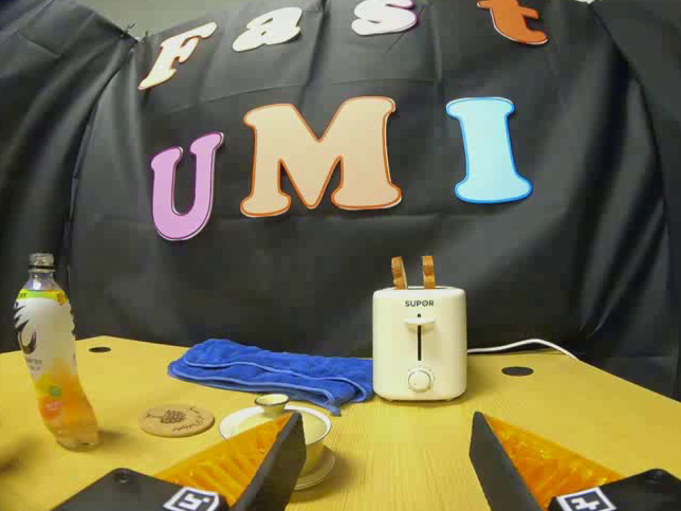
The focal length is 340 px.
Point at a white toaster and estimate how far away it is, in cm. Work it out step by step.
Location: (417, 313)
Edge pixels: (373, 343), (466, 343)
Size in pixels = 466 - 373 = 93 px
Real size ≈ 12.9 cm
Distance from the camera = focal length * real size / size in pixels = 340 * 12.9 / 93 = 47.2 cm
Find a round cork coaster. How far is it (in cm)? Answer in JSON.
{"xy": [172, 419], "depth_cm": 31.4}
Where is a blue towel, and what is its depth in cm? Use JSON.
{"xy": [328, 382], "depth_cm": 46.0}
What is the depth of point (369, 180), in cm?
77.9
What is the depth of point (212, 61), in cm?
82.0
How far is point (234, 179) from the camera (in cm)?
79.5
